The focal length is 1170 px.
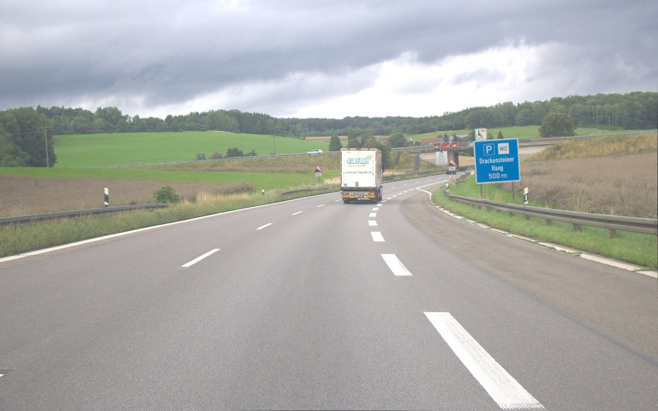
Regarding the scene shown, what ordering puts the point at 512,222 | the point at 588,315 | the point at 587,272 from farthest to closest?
the point at 512,222 → the point at 587,272 → the point at 588,315

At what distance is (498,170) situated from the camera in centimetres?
6592

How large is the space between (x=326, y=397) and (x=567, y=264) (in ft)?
46.9

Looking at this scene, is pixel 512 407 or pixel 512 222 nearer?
pixel 512 407

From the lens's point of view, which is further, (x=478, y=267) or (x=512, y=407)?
(x=478, y=267)

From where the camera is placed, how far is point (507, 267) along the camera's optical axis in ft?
70.7

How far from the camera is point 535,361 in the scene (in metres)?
10.4

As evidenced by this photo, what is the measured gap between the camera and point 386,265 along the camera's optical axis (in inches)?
866

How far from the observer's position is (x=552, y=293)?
16.6 meters

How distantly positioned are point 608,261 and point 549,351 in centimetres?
1241

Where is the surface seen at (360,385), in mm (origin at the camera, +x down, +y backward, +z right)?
(1407, -9007, 258)

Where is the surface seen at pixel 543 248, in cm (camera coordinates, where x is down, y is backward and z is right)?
(109, -2747, 506)

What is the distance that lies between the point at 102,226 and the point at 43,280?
1539 cm

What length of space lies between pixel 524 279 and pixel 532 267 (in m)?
2.71

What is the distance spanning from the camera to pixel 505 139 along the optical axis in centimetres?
6585

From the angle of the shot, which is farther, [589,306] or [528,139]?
[528,139]

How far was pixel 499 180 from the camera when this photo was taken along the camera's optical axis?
66.0 metres

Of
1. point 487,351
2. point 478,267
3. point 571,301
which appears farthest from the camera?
point 478,267

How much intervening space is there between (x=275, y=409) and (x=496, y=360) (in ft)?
9.65

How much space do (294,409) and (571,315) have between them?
21.5 feet

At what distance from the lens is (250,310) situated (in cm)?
1420

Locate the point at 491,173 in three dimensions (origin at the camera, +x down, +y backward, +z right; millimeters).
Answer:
(-1533, -65955, 9232)

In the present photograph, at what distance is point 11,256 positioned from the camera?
24.1 meters
